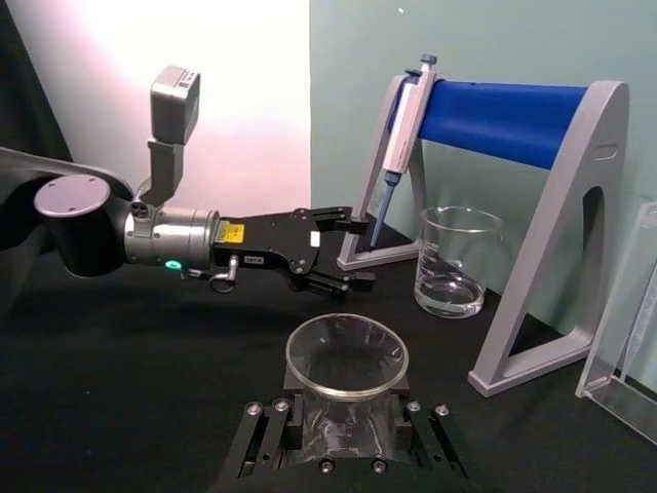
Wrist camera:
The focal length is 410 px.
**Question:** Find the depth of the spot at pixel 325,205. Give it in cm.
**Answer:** 108.1 centimeters

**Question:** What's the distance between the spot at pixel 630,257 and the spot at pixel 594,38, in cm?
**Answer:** 22.3 centimeters

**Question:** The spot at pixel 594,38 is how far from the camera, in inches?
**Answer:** 15.3 inches

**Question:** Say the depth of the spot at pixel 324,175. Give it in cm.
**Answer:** 105.7 centimeters

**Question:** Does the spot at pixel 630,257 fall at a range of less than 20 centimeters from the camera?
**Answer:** No

